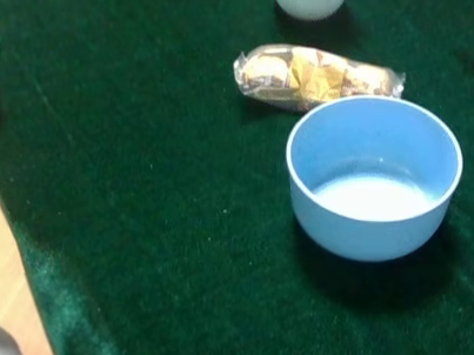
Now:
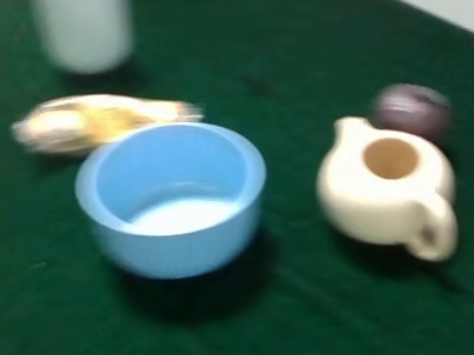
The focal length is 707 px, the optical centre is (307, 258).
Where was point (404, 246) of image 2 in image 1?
out of view
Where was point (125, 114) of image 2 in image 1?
[336, 74]
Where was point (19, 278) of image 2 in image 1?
[206, 219]
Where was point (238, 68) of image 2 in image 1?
[455, 42]
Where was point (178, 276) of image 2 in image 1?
[357, 258]
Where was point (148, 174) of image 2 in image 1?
[348, 143]
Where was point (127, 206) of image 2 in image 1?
[318, 171]
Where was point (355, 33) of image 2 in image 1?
out of view
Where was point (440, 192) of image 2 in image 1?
out of view
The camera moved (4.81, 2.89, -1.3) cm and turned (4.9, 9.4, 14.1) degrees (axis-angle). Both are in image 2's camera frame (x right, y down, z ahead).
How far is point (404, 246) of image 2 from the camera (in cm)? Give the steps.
Same point in image 1: out of view, so can't triangulate
Estimated depth ~ 51.5 cm
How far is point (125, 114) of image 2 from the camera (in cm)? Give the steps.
Same point in image 1: (336, 74)
Lens distortion: small
With the camera's turn undone = (336, 74) rotated by (-4.9, -9.4, -14.1) degrees = (183, 148)
Parallax in x = 183 - 125 = 58 px
Pixels from centre = 183 - 307 = -124 px
Depth = (focal length * move right - pixels from centre * move ahead) / parallax = (707 * 4.81 - (-124) * (-1.3)) / 58 = (3400.67 - 161.2) / 58 = 3239.47 / 58 = 55.9 cm
